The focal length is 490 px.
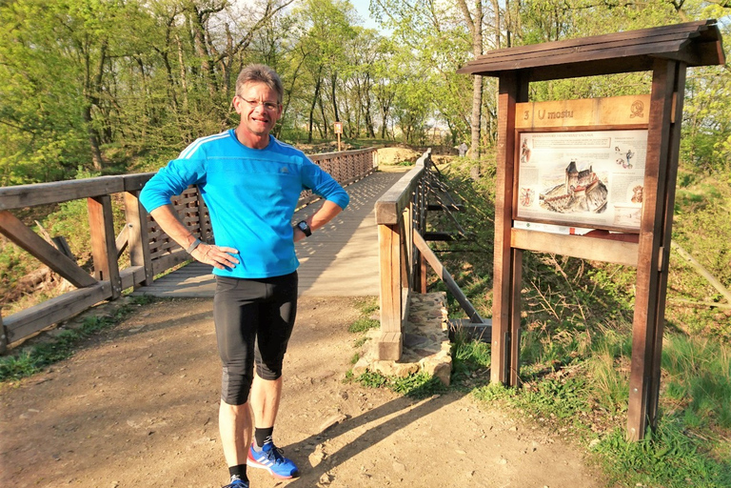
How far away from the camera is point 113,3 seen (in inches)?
874

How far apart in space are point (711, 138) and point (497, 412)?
15.9m

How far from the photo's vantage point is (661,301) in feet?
9.06

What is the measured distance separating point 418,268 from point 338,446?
4.02 meters

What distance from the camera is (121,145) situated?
26.0m

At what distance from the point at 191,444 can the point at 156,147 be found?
2168 centimetres

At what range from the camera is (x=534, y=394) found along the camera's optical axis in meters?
3.33

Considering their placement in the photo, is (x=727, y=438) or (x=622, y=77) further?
(x=622, y=77)

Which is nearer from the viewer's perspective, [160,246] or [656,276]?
[656,276]

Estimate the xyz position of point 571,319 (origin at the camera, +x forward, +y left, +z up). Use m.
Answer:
(6.59, -2.75, -1.01)

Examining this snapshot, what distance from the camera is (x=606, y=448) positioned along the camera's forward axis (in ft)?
8.91

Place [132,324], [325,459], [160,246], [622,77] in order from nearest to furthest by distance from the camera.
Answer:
[325,459] < [132,324] < [160,246] < [622,77]

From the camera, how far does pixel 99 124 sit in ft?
79.6

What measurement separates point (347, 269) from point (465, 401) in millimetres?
3752

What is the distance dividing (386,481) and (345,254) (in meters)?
5.33

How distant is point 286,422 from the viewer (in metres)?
3.12

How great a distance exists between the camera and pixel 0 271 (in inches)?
591

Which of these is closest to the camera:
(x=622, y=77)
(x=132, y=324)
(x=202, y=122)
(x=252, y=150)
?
(x=252, y=150)

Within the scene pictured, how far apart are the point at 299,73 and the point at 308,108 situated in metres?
5.98

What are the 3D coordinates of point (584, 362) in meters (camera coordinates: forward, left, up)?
(3.76, -1.67, -0.90)

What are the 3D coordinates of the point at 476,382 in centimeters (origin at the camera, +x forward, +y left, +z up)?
(361, -81, -101)

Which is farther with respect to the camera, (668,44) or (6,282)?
(6,282)

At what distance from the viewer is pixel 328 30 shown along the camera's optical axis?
37.4m
